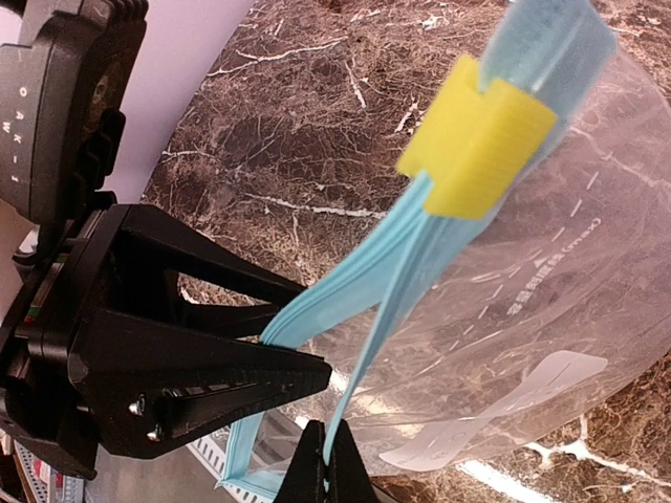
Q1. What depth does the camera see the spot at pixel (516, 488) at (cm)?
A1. Around 20.5 cm.

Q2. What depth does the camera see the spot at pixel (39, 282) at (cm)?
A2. Around 8.7 cm.

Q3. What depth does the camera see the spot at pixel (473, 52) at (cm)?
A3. Around 31.4 cm.

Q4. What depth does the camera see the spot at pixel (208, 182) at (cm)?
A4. Around 47.2 cm.

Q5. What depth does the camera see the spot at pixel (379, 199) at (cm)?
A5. Around 33.0 cm.

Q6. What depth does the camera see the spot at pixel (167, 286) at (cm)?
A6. Around 12.9 cm.

